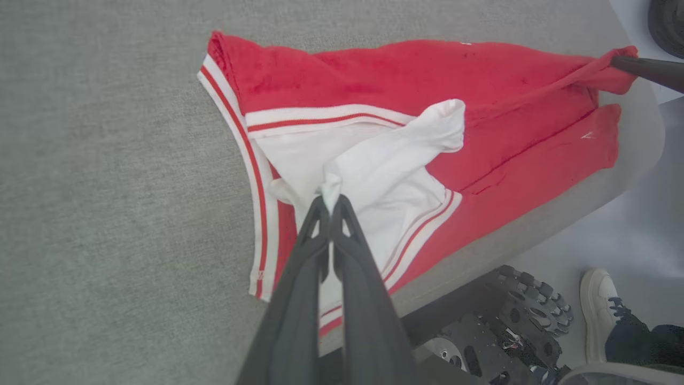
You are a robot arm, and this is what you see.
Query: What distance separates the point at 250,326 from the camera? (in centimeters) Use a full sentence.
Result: From the lens, the point at 250,326 is about 16.9 centimeters away.
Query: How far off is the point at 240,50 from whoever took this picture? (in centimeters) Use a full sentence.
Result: The point at 240,50 has a depth from the camera of 17.8 centimeters.
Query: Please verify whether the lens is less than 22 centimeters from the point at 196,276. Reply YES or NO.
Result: YES
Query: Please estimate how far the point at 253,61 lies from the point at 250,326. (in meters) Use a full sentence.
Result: A straight line from the point at 253,61 to the point at 250,326 would be 0.178 meters long.
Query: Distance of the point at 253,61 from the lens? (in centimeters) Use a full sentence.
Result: The camera is separated from the point at 253,61 by 17.8 centimeters.
